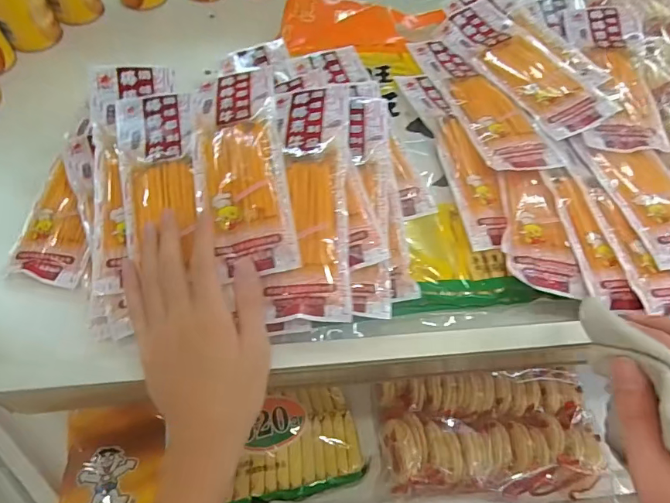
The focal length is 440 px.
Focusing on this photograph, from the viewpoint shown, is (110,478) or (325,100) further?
(110,478)

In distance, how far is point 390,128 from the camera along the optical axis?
44.8cm

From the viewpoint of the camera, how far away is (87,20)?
59.6 centimetres

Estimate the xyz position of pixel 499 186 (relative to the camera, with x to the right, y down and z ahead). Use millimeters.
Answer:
(161, -64, 429)

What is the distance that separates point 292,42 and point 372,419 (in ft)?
1.751

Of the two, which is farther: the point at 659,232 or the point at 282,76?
the point at 282,76

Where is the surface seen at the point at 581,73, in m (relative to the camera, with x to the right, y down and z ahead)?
(0.275, -0.198, 0.490)

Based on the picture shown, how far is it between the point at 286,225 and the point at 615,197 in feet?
1.027

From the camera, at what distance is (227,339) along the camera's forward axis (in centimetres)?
30.5

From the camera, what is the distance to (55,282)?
1.306 ft

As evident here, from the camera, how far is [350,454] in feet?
1.892

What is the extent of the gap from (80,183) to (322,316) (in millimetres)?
276

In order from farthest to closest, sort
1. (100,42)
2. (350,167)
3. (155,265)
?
1. (100,42)
2. (350,167)
3. (155,265)

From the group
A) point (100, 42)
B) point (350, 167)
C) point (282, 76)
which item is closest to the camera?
point (350, 167)

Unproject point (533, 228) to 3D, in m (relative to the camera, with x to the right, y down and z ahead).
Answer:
(0.180, -0.021, 0.398)

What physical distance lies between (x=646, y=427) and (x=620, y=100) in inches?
14.06

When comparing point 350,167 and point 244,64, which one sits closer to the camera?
point 350,167

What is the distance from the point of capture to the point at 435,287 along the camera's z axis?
1.278 ft

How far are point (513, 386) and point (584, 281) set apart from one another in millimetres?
280

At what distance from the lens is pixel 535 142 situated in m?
0.442

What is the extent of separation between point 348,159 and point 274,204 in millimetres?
79

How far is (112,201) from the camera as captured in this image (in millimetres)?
391

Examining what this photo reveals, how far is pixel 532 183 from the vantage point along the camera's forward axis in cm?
43.0
